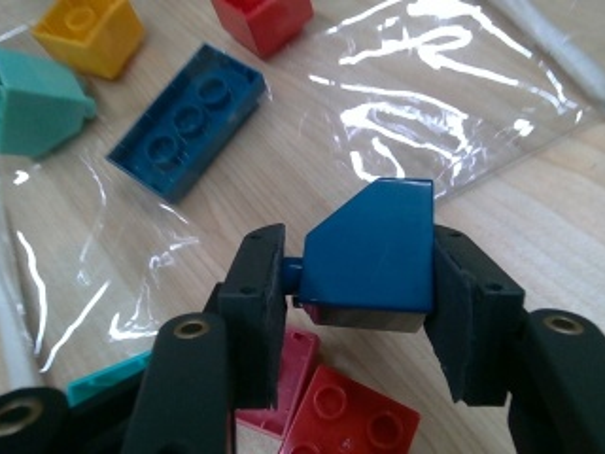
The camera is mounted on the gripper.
<question>Guess the length of the dark blue flat brick at pixel (182, 123). Use centimeters.</question>
<answer>approximately 6.3 cm</answer>
<question>how wide is the dark blue flat brick at pixel (182, 123), more than 7 cm?</question>
<answer>nope</answer>
<question>Please tell me the depth of the blue sloped brick at pixel (371, 252) as seen from the camera. Use centimeters.</question>
<answer>approximately 9.3 cm</answer>
